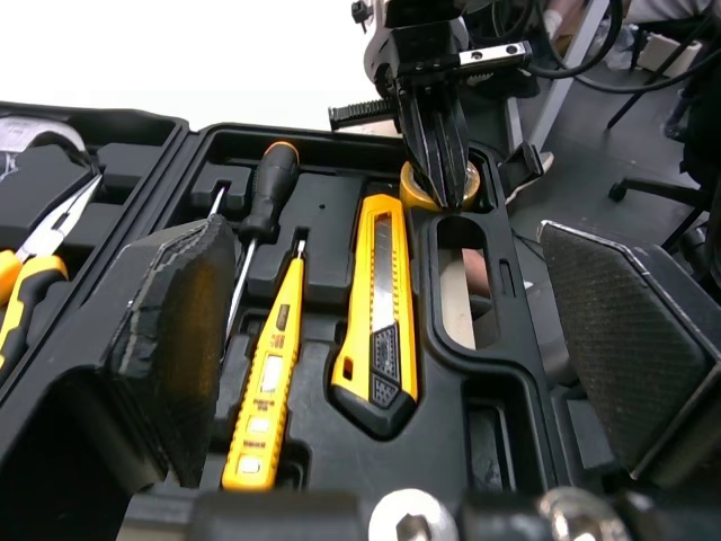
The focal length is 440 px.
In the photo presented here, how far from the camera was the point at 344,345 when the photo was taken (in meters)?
0.20

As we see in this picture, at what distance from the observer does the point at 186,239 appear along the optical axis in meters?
0.08

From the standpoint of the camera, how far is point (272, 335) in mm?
198

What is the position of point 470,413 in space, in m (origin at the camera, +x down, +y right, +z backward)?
(0.063, 0.047, -0.191)

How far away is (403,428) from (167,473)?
0.404ft

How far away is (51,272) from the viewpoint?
7.85 inches

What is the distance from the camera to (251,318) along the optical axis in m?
0.22

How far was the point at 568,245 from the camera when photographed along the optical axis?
0.293ft

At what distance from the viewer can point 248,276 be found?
0.714 ft

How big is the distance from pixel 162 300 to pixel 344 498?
0.117 ft

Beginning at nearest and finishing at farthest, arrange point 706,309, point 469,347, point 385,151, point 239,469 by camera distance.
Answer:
point 706,309
point 239,469
point 469,347
point 385,151

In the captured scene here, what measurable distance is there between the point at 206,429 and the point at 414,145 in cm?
19.9

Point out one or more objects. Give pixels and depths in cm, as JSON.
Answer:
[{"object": "yellow tape roll", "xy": [417, 186], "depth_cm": 25.5}]

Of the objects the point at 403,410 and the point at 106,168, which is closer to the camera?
the point at 403,410

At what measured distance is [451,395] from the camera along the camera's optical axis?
0.609 ft

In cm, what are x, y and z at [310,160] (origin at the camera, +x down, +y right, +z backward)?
(-7.1, -3.3, -28.8)

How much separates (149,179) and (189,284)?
20.7cm

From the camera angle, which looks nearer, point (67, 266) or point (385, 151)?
point (67, 266)
